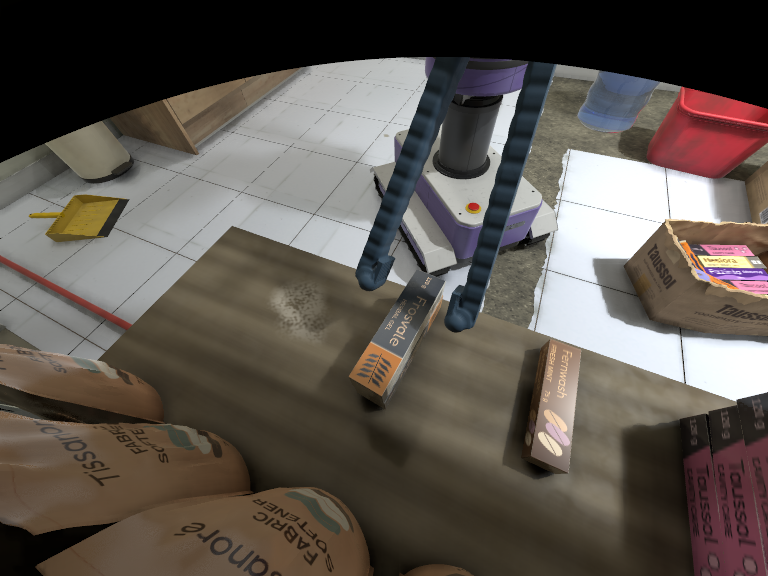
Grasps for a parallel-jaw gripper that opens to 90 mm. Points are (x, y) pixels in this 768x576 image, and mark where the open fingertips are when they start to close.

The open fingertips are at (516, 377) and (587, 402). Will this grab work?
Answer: Yes

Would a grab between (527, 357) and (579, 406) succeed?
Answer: Yes

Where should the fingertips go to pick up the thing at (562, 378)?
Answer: [[519, 379], [580, 427]]

